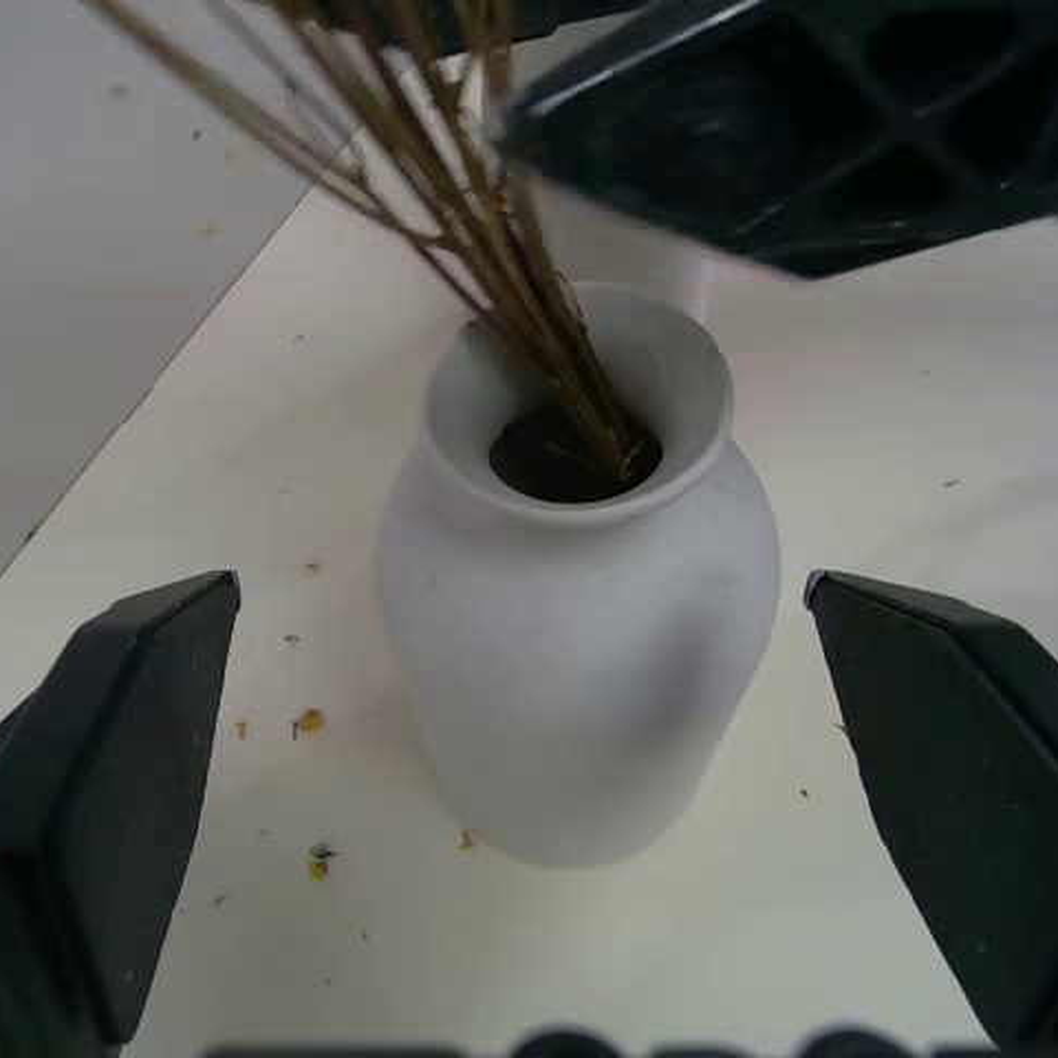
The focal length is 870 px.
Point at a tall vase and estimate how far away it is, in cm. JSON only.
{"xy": [580, 644], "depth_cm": 12.7}
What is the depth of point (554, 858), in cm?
20.6
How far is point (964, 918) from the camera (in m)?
0.073
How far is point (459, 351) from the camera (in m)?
0.127
